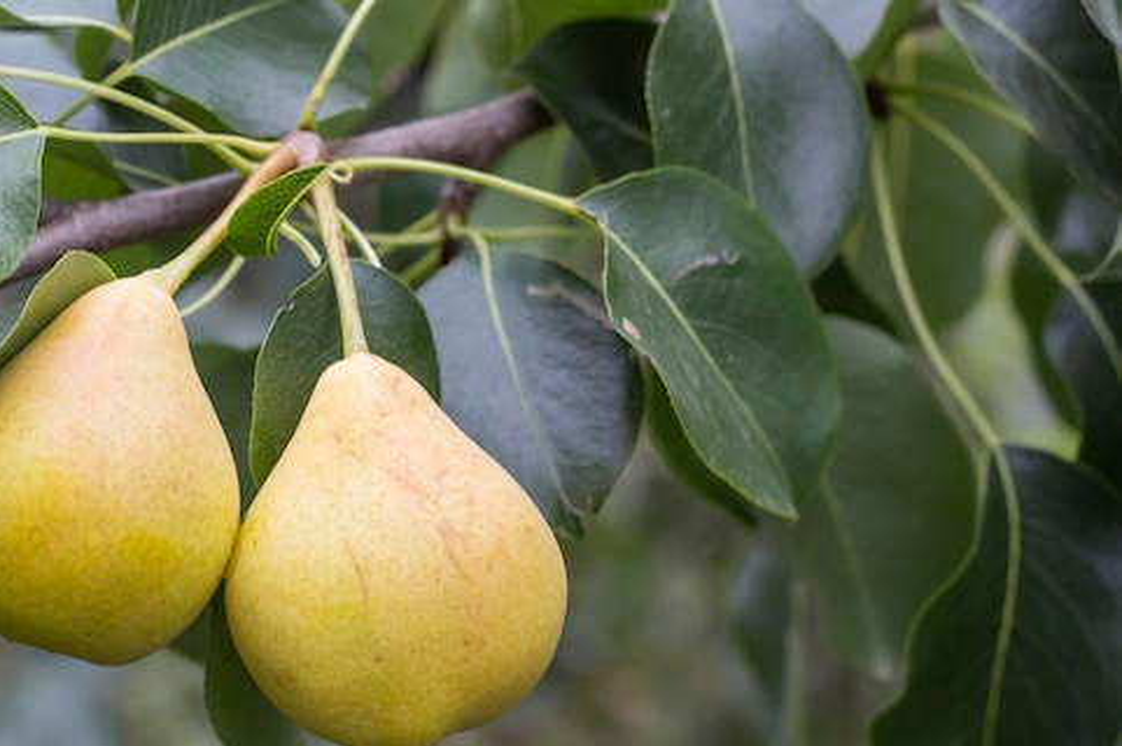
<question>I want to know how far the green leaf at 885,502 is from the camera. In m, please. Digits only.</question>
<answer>0.69</answer>
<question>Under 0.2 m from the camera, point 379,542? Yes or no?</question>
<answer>No</answer>
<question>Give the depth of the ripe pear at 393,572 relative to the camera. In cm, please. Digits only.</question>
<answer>48</answer>
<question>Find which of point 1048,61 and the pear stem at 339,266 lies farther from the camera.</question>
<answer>point 1048,61</answer>
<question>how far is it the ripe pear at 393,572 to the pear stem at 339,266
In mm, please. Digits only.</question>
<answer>76</answer>
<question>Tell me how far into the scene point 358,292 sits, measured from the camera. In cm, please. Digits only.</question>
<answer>54</answer>
